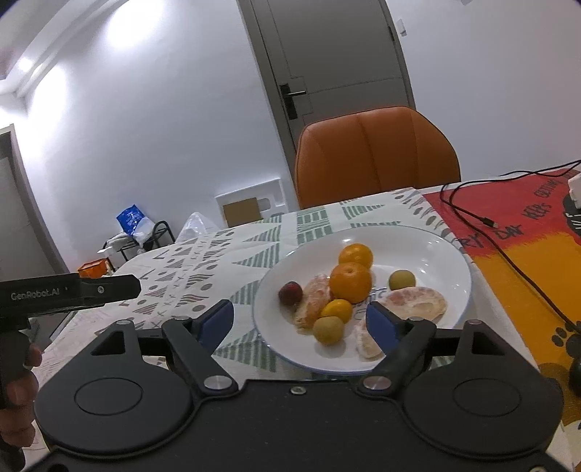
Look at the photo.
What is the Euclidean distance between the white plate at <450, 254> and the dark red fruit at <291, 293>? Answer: 16.0 centimetres
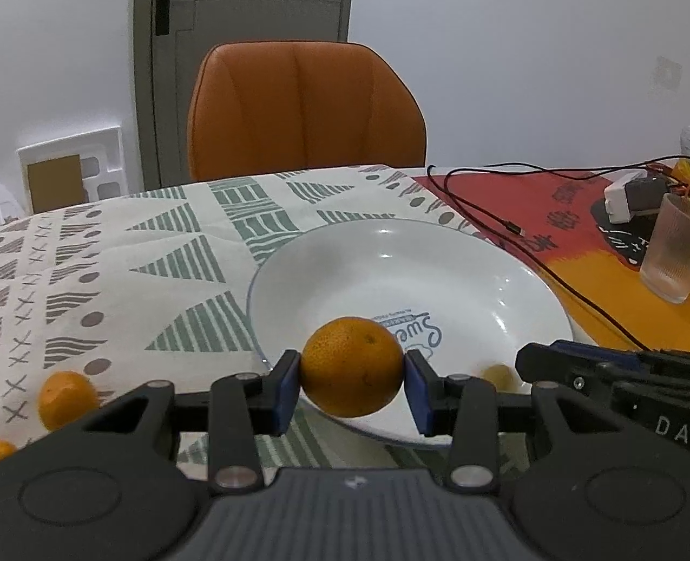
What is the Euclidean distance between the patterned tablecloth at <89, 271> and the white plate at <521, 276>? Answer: 33.8 centimetres
